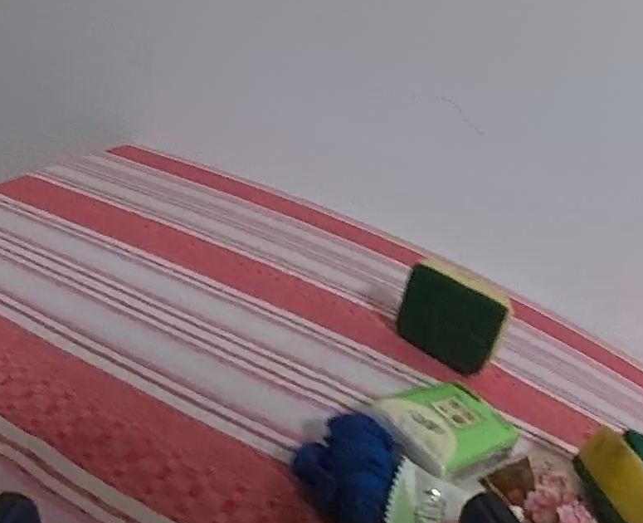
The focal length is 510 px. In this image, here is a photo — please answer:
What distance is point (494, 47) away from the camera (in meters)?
0.436

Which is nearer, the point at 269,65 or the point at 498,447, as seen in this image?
the point at 498,447

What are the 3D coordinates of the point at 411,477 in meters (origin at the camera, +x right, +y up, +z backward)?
(0.035, -0.078, -0.174)

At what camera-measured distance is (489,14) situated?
16.76 inches

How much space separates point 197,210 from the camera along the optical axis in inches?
15.90

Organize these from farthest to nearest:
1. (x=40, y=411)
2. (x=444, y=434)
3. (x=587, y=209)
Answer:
(x=587, y=209)
(x=444, y=434)
(x=40, y=411)

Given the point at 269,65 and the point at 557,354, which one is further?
the point at 269,65

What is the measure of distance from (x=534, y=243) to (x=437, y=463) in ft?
1.196

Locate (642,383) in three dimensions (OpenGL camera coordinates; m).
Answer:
(0.328, -0.104, -0.430)

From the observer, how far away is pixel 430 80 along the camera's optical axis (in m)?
0.461

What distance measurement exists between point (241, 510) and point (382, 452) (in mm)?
55

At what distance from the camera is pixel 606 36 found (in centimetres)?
40.1

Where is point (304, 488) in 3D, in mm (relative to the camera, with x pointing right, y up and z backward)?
(-5, -86, -181)

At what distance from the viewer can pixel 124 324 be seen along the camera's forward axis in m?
0.236

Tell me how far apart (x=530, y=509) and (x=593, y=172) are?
0.372 m

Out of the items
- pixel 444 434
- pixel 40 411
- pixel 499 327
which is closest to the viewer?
pixel 40 411

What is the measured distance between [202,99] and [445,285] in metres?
0.348

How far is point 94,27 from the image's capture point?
0.505 m

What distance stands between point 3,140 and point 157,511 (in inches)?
24.34

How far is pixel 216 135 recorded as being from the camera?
0.525m

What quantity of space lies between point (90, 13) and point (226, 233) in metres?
0.351

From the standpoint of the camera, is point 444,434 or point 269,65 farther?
point 269,65

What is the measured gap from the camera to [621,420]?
0.339 meters
